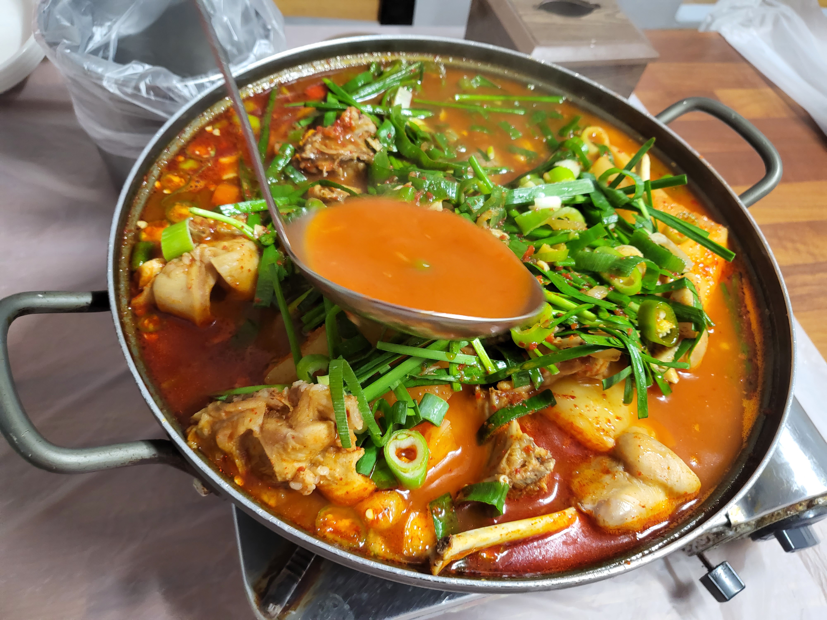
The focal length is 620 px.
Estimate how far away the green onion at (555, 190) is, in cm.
39.0
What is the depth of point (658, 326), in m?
0.283
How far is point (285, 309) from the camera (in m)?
0.312
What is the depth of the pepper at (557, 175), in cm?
40.1
